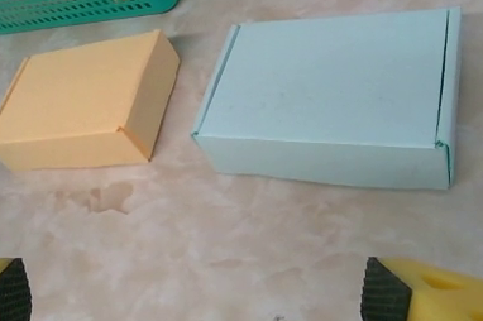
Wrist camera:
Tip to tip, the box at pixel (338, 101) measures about 15 cm.
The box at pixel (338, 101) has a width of 11 cm.
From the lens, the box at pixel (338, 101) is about 29 cm away.
